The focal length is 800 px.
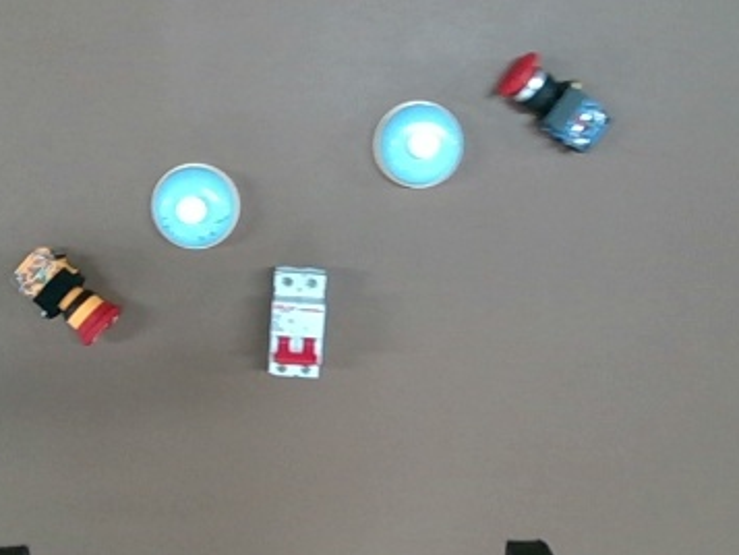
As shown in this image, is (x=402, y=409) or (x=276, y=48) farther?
(x=402, y=409)

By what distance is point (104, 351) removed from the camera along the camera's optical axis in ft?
2.005

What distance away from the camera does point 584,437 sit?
25.78 inches

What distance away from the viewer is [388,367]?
632 millimetres

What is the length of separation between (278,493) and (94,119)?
325mm

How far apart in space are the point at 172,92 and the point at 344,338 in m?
0.227

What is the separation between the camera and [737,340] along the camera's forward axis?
0.650 meters

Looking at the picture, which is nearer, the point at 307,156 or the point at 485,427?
the point at 307,156

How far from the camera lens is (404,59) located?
0.591 metres

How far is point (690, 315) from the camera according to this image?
64.4 centimetres

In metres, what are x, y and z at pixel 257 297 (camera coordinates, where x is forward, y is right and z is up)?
(0.614, -0.087, -0.015)

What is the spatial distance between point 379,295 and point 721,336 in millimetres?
273

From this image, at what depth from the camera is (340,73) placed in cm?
58.9

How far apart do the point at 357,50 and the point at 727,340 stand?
369 mm

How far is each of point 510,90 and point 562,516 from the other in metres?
0.345

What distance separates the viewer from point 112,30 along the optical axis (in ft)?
1.870

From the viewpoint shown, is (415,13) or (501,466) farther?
(501,466)

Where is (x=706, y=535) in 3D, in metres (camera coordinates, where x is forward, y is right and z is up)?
(0.678, 0.278, -0.213)

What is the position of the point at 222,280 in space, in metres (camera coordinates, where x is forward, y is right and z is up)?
(0.609, -0.113, -0.002)

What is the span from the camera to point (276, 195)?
0.602 m

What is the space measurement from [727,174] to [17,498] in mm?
611
